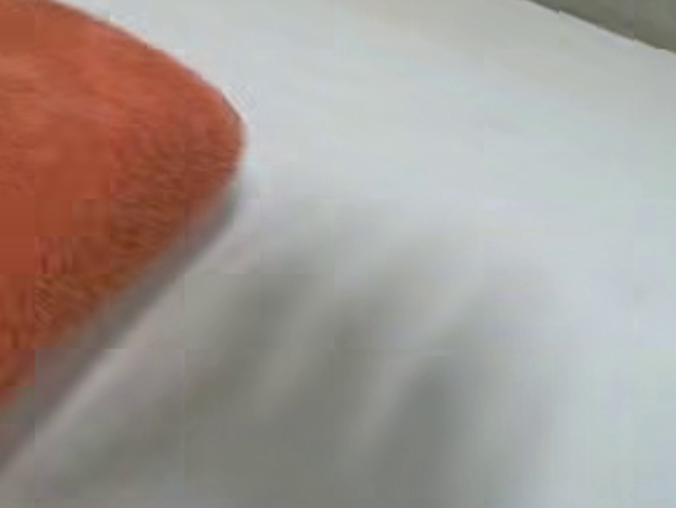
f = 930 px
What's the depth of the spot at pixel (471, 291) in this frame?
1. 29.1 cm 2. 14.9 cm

1. 29.1 cm

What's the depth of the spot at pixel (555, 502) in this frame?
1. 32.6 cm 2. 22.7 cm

2. 22.7 cm

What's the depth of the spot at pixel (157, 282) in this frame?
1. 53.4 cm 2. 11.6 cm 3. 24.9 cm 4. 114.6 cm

3. 24.9 cm

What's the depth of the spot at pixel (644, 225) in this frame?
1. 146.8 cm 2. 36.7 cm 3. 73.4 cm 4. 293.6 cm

2. 36.7 cm

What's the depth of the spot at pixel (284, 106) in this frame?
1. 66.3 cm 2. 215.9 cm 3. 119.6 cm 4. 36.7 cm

4. 36.7 cm

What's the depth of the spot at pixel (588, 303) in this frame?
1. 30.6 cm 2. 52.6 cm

1. 30.6 cm

